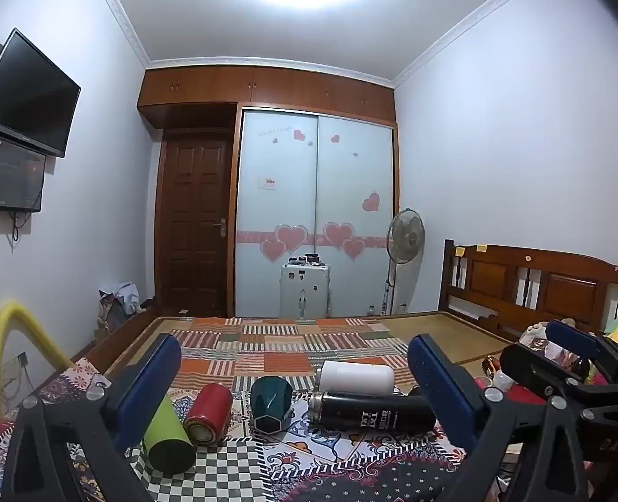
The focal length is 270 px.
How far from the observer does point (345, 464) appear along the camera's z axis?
288 mm

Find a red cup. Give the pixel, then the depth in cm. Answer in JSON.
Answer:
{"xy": [208, 411], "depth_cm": 32.9}

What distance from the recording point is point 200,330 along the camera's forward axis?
1.27 m

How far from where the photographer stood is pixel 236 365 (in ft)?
3.10

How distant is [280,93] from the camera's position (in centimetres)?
223.8

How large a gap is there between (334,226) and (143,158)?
210.6 cm

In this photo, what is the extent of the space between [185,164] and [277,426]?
296.5 centimetres

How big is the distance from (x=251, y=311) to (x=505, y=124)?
242.9cm

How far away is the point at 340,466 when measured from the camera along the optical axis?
0.29 meters

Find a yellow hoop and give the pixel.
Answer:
[15,354]

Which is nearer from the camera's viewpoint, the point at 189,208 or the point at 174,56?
the point at 174,56

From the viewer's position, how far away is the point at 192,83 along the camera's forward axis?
2053 millimetres

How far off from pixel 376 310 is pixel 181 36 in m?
3.13

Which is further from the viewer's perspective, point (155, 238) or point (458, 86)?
point (155, 238)

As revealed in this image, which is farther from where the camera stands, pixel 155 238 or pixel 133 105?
pixel 155 238

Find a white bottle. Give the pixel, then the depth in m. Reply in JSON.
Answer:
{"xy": [359, 376], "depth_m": 0.435}

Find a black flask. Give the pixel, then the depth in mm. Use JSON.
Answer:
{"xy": [372, 411], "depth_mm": 357}

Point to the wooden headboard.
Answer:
[534, 282]

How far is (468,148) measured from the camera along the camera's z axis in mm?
1559

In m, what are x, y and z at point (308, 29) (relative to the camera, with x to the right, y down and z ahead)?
(0.026, -1.808, 1.675)

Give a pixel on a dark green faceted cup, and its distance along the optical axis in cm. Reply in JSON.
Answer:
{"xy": [270, 405], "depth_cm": 36.7}

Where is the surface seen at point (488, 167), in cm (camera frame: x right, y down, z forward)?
(113.5, -53.0, 139.3)

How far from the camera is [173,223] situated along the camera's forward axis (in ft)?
8.91
